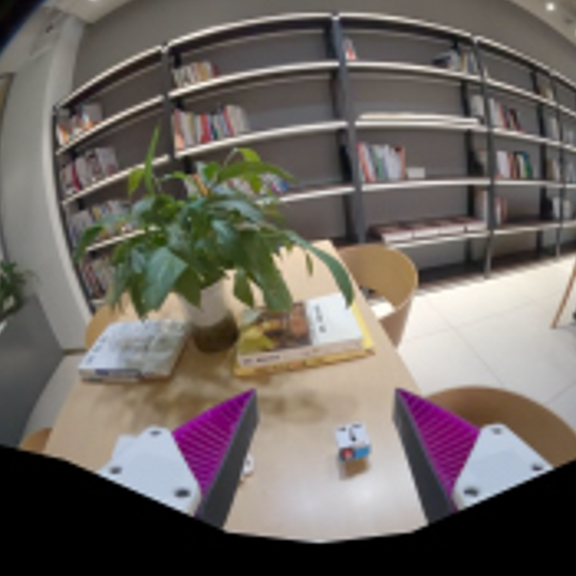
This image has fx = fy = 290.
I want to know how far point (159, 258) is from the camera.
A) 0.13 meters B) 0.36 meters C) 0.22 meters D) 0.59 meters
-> B
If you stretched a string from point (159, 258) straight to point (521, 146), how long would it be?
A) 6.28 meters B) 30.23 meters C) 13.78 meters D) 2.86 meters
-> D
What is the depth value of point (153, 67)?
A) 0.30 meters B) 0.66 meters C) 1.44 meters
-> C
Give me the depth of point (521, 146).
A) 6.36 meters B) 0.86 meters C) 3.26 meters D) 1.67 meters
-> D
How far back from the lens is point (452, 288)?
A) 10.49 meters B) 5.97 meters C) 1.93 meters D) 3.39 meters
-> C
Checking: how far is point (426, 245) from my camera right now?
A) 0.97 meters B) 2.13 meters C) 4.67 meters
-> B
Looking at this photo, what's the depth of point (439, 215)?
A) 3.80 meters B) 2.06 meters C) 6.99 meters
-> B
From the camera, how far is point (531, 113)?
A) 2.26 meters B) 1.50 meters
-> B
